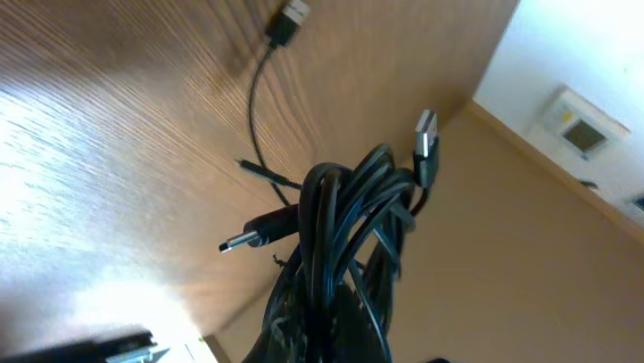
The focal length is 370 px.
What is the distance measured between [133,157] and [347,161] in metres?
0.36

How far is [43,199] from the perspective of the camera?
21.4 cm

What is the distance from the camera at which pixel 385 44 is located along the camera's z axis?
1.196ft

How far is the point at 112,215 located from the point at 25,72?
0.439 feet

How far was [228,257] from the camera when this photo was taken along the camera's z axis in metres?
0.50

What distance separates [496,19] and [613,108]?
0.24 meters

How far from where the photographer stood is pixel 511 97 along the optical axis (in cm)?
76.7

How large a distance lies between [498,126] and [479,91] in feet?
0.33

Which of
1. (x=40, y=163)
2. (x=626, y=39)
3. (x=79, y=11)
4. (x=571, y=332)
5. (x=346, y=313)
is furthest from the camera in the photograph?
(x=571, y=332)

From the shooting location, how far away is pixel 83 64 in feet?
0.56

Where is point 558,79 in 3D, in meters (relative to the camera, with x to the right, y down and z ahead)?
(0.409, -0.178, 0.626)

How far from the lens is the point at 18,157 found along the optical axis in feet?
0.60

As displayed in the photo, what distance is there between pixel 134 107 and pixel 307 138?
8.27 inches

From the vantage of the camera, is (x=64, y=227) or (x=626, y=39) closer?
(x=64, y=227)

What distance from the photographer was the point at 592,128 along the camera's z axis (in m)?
0.64

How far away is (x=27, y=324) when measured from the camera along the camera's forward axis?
0.30 metres

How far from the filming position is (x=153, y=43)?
0.616ft

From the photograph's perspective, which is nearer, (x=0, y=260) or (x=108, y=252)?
(x=0, y=260)

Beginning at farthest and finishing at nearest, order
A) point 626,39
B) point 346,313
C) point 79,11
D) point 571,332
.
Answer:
point 571,332 → point 626,39 → point 79,11 → point 346,313

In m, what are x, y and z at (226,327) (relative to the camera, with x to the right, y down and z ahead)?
(-0.212, 0.326, 0.834)

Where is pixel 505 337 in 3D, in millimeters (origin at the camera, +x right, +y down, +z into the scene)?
(373, 316, 746)

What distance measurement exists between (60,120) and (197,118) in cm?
8.5

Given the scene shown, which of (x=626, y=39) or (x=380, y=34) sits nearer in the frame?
(x=380, y=34)
